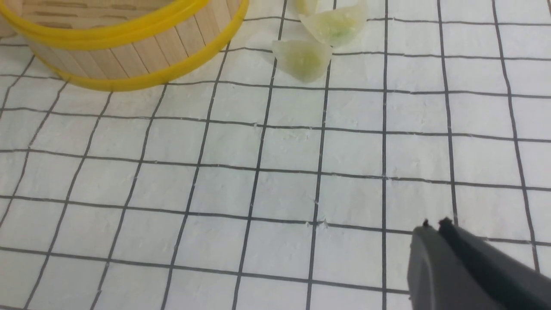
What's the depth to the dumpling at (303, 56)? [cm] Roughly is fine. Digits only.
33

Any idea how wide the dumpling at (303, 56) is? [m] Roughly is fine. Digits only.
0.03

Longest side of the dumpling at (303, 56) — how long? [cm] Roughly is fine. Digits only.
5

